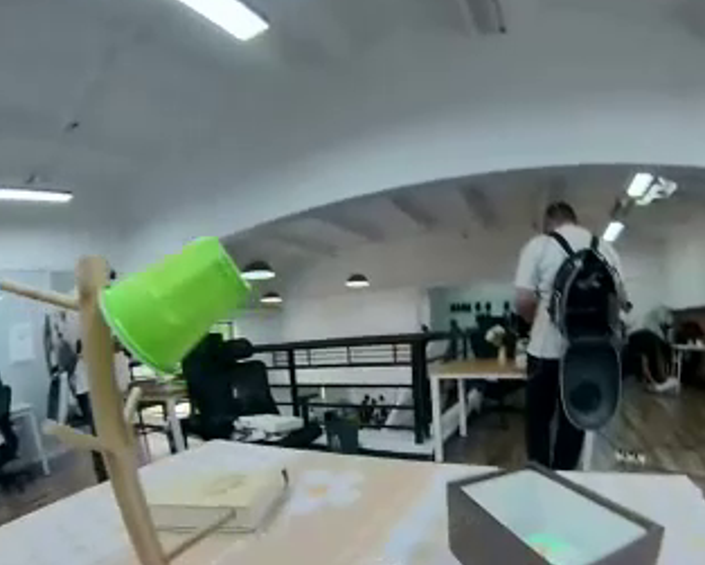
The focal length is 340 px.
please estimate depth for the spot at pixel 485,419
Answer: Estimated at 330.8 cm.
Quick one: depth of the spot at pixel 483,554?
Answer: Maybe 23.8 cm.
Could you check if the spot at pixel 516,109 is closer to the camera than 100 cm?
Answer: no
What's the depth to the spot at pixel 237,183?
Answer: Somewhere near 405.5 cm.
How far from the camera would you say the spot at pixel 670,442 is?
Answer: 200.4 cm.
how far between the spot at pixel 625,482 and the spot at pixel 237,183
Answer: 430.9 cm
